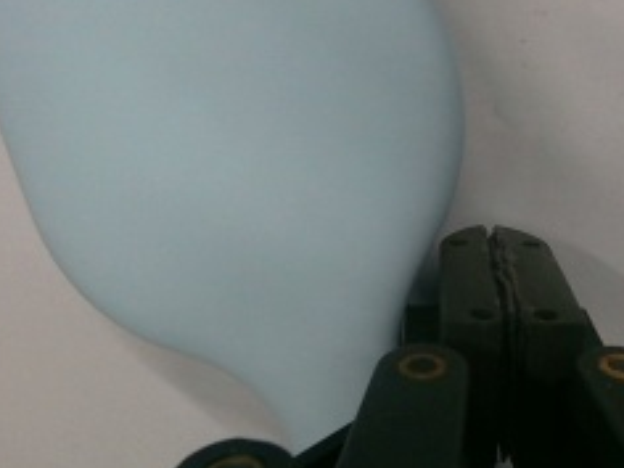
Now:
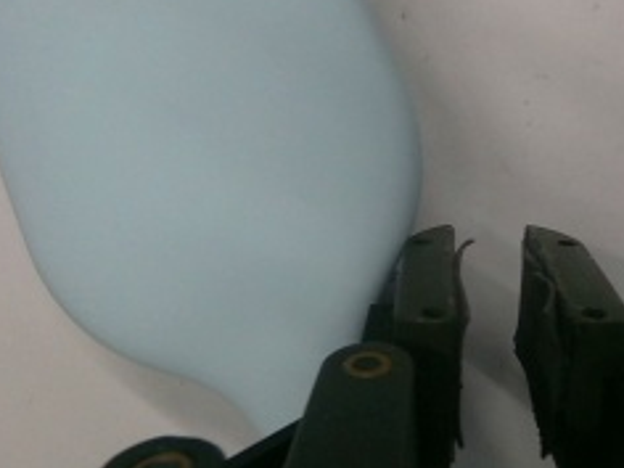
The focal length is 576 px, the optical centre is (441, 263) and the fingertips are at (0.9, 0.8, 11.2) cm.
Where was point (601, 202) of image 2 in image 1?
[600, 152]
